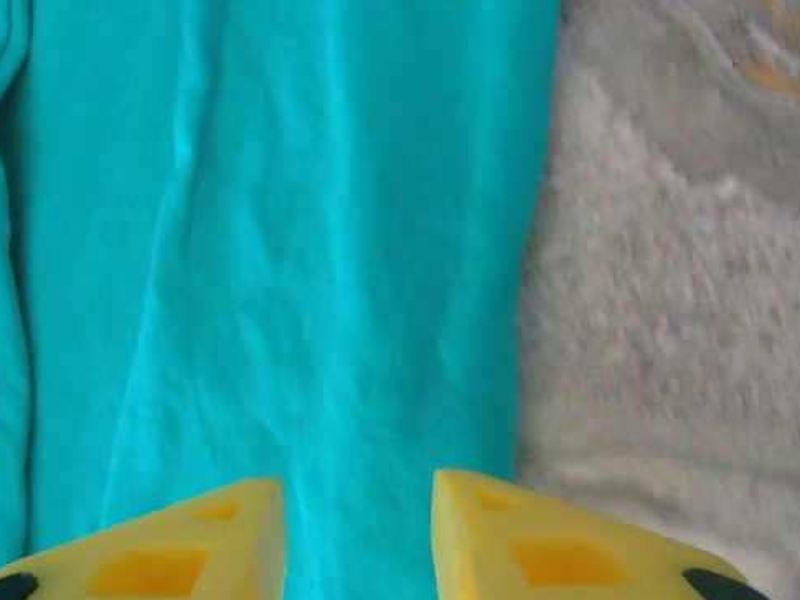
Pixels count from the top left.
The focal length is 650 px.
pointing at the teal cloth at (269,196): required horizontal and vertical move
Measure in mm. Digits only. Positive means right and up.

-18, +25

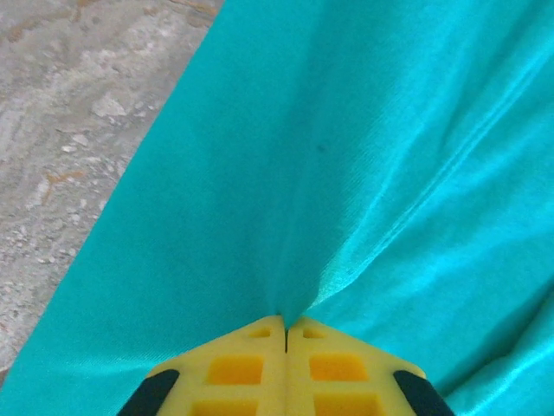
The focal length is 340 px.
pointing at the teal t-shirt at (363,156): required horizontal and vertical move
Measure in mm. Digits only. Positive means right and up.

+23, +42

